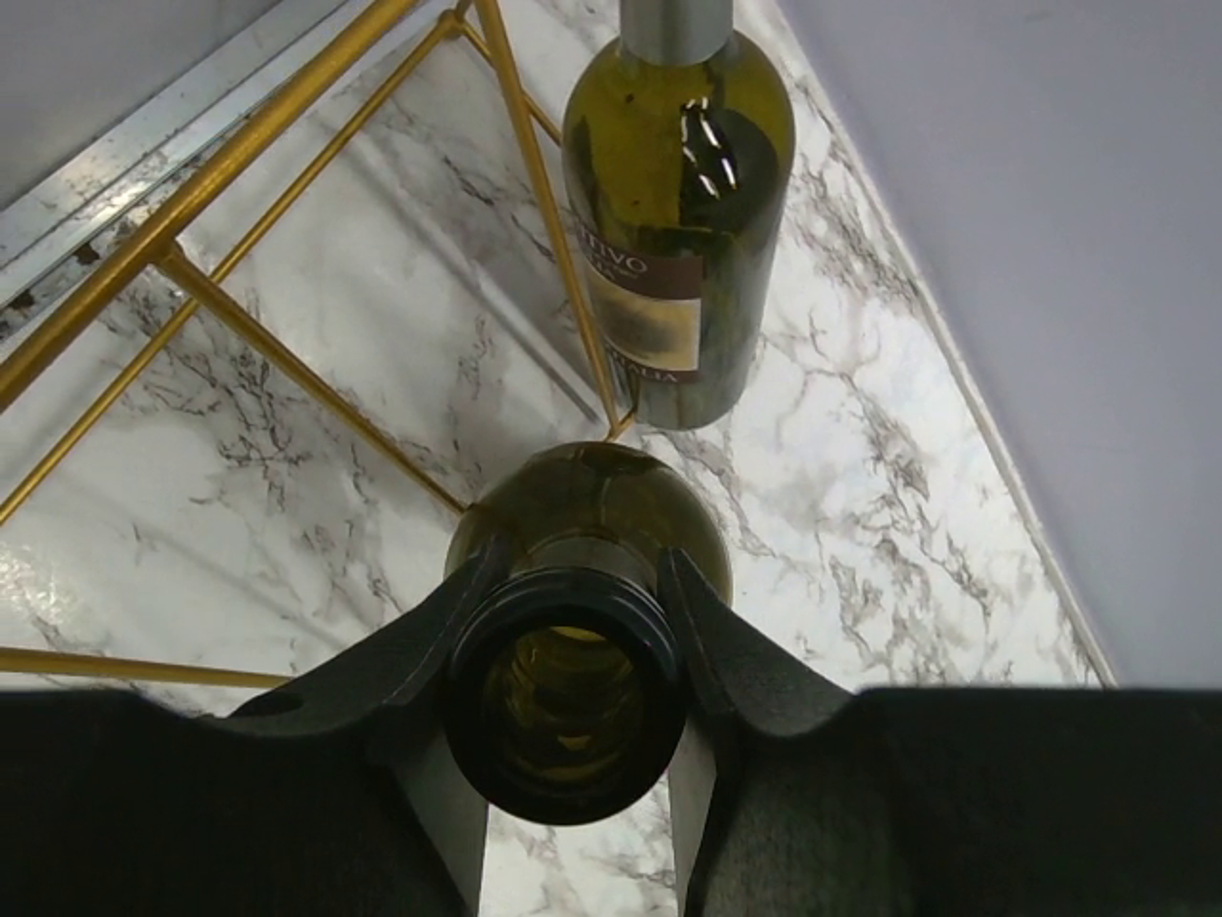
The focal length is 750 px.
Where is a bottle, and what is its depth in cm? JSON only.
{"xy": [680, 113], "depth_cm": 20.4}
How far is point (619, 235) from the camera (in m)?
0.235
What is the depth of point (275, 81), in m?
0.329
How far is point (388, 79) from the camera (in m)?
0.330
